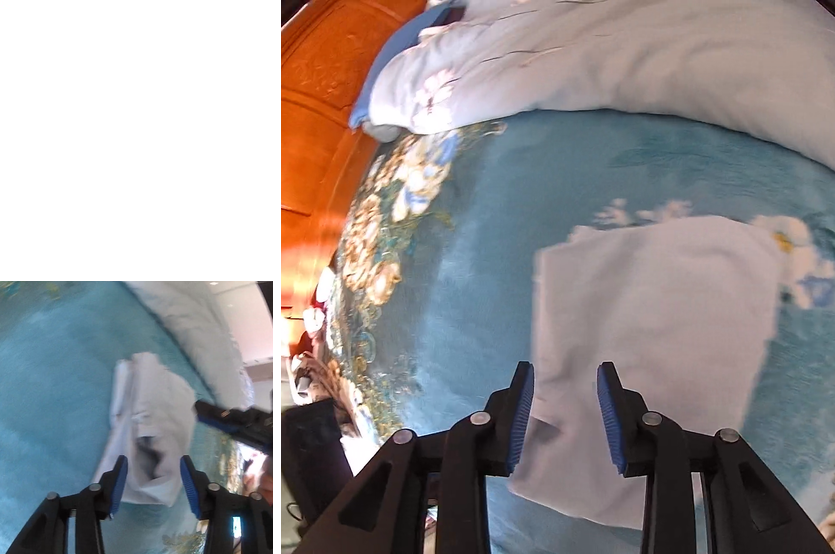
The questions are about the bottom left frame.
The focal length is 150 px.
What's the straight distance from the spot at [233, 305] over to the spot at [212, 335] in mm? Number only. 1072
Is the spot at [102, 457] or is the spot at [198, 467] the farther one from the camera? spot at [198, 467]
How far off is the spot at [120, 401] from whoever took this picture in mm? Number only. 234
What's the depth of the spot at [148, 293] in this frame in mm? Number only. 274
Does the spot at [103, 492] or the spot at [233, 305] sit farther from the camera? spot at [233, 305]
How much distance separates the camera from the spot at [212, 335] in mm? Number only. 522
